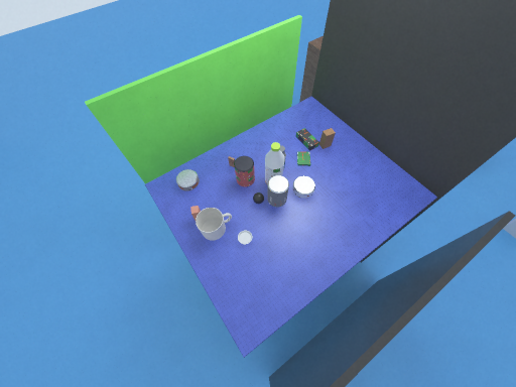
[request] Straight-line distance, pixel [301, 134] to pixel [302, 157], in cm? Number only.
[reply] 11.5
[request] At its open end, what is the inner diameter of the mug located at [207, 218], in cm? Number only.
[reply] 8.9
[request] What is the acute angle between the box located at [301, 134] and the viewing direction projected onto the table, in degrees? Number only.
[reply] 31
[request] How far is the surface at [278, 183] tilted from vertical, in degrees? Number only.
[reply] 90
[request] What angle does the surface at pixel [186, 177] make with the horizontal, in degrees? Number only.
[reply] 0
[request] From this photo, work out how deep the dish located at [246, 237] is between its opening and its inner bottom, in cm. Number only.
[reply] 0.6
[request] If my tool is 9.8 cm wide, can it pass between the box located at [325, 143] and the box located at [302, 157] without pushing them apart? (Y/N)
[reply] N
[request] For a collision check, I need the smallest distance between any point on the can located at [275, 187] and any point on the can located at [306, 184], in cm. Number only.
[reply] 3.3
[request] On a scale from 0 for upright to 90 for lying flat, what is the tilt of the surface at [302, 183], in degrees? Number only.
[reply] 90
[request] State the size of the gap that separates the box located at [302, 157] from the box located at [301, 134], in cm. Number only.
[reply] 1.4
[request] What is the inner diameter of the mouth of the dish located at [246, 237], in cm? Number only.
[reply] 4.8
